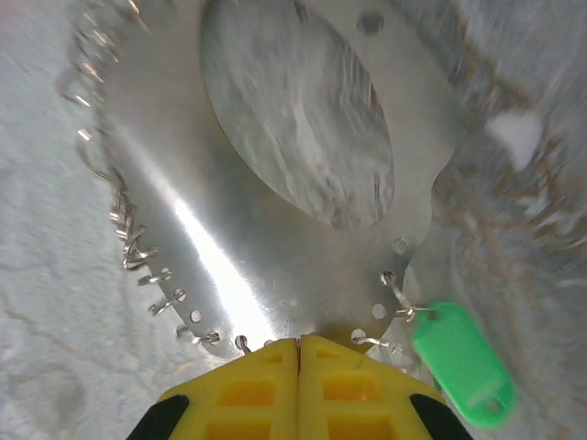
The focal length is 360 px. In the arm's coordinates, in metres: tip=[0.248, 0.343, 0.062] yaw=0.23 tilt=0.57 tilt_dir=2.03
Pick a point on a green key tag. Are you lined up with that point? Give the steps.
Green key tag: pixel (457, 362)
Spot straight below the gripper: (311, 330)
Error right in the picture: about 0.050 m
Error up in the picture: about -0.011 m
Picture right, in the arm's axes = (cos(yaw), sin(yaw)) = (cos(0.23), sin(0.23)) = (0.974, 0.228)
Picture up, in the arm's axes = (-sin(yaw), cos(yaw)) = (-0.228, 0.974)
Move = error right * picture right + error up * picture up = 0.050 * (0.974, 0.228) + (-0.011) * (-0.228, 0.974) = (0.051, 0.001) m
Target = tip + move = (0.248, 0.343) + (0.051, 0.001) = (0.299, 0.344) m
Distance to move = sqrt(0.051^2 + 0.001^2) = 0.051 m
Lined up (within 0.02 m)? 0.051 >= 0.02, so no
